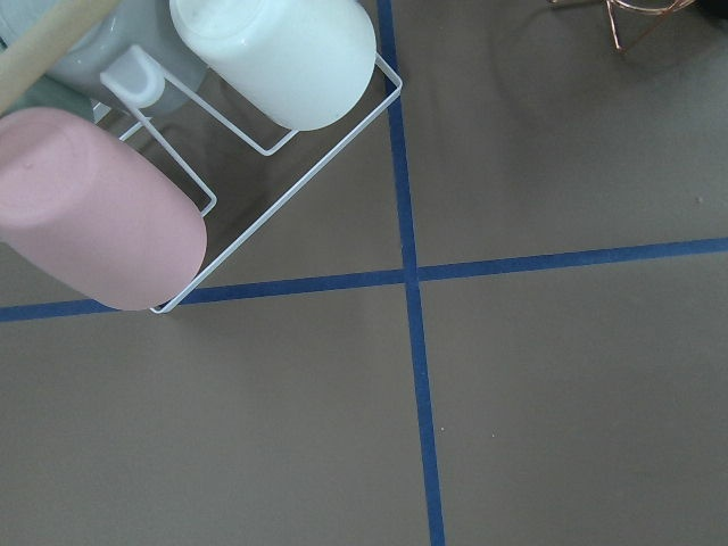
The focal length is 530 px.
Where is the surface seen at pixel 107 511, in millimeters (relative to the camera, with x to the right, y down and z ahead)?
(-174, 160, 358)

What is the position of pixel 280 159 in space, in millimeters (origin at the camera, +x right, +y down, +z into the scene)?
(-58, -80, 365)

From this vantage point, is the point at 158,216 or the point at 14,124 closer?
the point at 14,124

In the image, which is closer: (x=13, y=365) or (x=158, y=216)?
(x=158, y=216)

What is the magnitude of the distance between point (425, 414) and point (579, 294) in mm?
135

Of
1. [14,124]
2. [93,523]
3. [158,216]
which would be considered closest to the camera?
[14,124]

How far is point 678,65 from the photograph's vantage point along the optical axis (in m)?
0.371

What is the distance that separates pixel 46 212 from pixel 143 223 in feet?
0.145

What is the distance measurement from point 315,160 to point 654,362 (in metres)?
0.273

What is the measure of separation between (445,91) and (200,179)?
180 mm

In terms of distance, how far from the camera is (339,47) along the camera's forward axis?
0.250 m

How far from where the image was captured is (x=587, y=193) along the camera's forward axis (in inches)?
14.50

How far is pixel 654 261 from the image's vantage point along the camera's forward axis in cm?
36.8

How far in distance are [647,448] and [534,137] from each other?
0.754 ft

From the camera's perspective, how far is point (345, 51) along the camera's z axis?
0.833ft

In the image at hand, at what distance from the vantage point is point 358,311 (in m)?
0.364

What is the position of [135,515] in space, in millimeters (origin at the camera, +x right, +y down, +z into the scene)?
(-155, 163, 358)

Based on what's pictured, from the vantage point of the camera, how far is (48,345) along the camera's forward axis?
36.0 centimetres

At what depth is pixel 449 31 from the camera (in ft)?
1.211

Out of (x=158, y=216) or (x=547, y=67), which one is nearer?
(x=158, y=216)

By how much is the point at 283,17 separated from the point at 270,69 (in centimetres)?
2.4

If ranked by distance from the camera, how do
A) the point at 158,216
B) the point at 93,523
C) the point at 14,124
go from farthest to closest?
the point at 93,523 > the point at 158,216 > the point at 14,124

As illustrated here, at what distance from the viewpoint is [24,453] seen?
1.174ft
